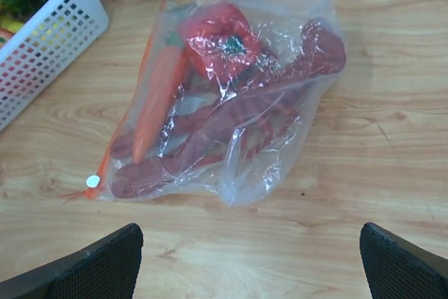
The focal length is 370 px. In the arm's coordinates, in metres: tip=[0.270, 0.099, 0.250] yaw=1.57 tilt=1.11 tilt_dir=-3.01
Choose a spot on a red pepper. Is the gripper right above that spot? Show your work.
Red pepper: at (223, 46)
Going straight down, the gripper lands at: (312, 257)
Error right in the picture ≈ -0.070 m
Error up in the picture ≈ 0.200 m
Picture right, in the arm's axes = (cos(yaw), sin(yaw)) = (cos(1.57), sin(1.57)) = (0.001, 1.000)
Picture up, in the arm's axes = (-sin(yaw), cos(yaw)) = (-1.000, 0.001)
Move = error right * picture right + error up * picture up = -0.070 * (0.001, 1.000) + 0.200 * (-1.000, 0.001) = (-0.200, -0.070) m
New position = tip + move = (0.270, 0.099) + (-0.200, -0.070) = (0.070, 0.029) m
Length of the move = sqrt((-0.200)^2 + (-0.070)^2) = 0.212 m
Lined up (within 0.02 m)? 0.212 >= 0.02, so no
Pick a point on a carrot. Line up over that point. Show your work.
Carrot: at (170, 67)
Going straight down, the gripper lands at: (312, 257)
Error right in the picture ≈ -0.149 m
Error up in the picture ≈ 0.213 m
Picture right, in the arm's axes = (cos(yaw), sin(yaw)) = (cos(1.57), sin(1.57)) = (0.001, 1.000)
Picture up, in the arm's axes = (-sin(yaw), cos(yaw)) = (-1.000, 0.001)
Move = error right * picture right + error up * picture up = -0.149 * (0.001, 1.000) + 0.213 * (-1.000, 0.001) = (-0.213, -0.149) m
New position = tip + move = (0.270, 0.099) + (-0.213, -0.149) = (0.057, -0.050) m
Length of the move = sqrt((-0.213)^2 + (-0.149)^2) = 0.260 m
Lined up before the move (within 0.02 m)? 0.260 >= 0.02, so no
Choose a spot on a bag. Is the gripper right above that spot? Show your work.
Bag: at (235, 74)
Going straight down, the gripper lands at: (312, 257)
Error right in the picture ≈ -0.061 m
Error up in the picture ≈ 0.174 m
Picture right, in the arm's axes = (cos(yaw), sin(yaw)) = (cos(1.57), sin(1.57)) = (0.001, 1.000)
Picture up, in the arm's axes = (-sin(yaw), cos(yaw)) = (-1.000, 0.001)
Move = error right * picture right + error up * picture up = -0.061 * (0.001, 1.000) + 0.174 * (-1.000, 0.001) = (-0.174, -0.061) m
New position = tip + move = (0.270, 0.099) + (-0.174, -0.061) = (0.096, 0.038) m
Length of the move = sqrt((-0.174)^2 + (-0.061)^2) = 0.184 m
Lined up (within 0.02 m)? 0.184 >= 0.02, so no
